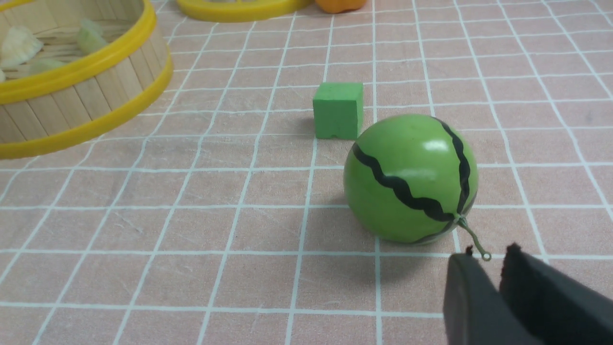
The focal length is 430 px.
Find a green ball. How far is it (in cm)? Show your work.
Pixel: (412, 174)
Edges: (344, 168), (477, 188)
Size in the image = √((477 − 344)² + (188 − 168)²) = 134 px
Physical size ≈ 7.5 cm
Distance from the camera = focal length × physical size / size in the image = 430 × 7.5 / 134 = 24.1 cm
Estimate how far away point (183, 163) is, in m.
0.36
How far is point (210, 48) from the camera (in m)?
0.51
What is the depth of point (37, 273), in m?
0.29
